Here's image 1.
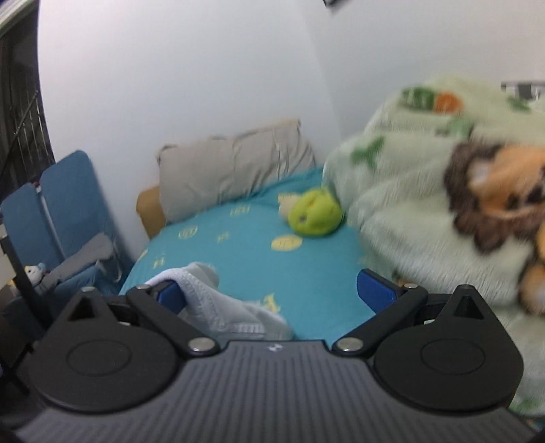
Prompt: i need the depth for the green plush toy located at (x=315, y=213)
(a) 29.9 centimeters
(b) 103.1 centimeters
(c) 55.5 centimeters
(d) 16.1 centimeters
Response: c

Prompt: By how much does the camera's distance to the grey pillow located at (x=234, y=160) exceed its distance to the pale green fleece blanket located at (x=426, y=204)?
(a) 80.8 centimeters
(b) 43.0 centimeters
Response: a

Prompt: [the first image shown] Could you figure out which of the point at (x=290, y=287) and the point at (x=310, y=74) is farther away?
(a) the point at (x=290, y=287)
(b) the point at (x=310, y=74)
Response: b

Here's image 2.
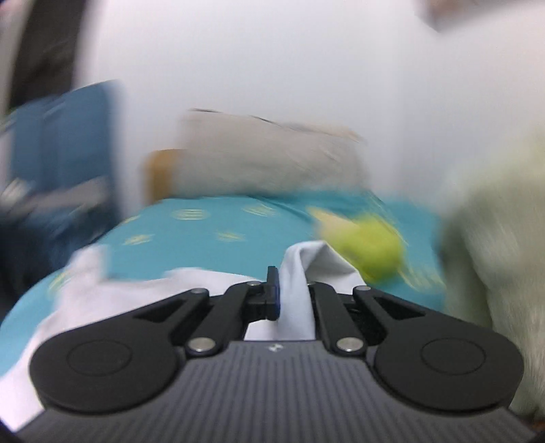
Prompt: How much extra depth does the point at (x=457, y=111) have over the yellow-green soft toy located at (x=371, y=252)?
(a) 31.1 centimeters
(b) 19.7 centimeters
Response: a

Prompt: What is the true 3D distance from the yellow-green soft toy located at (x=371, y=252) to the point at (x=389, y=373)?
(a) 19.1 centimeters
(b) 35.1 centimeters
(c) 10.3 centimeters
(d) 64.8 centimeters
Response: b

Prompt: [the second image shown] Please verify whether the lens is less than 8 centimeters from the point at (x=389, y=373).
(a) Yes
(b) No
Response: a

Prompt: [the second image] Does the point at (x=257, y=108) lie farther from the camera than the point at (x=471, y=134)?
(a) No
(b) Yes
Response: b

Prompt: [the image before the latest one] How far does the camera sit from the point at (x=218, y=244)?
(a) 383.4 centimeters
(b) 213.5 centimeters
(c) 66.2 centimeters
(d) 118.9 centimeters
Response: c

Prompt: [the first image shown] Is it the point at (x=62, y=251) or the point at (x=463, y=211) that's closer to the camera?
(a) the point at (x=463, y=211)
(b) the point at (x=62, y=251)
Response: a

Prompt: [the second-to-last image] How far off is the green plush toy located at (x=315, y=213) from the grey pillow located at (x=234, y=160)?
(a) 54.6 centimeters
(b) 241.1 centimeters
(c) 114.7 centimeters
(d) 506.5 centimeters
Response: a

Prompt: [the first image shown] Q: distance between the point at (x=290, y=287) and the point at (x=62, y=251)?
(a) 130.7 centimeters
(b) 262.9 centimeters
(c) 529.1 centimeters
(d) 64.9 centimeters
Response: a

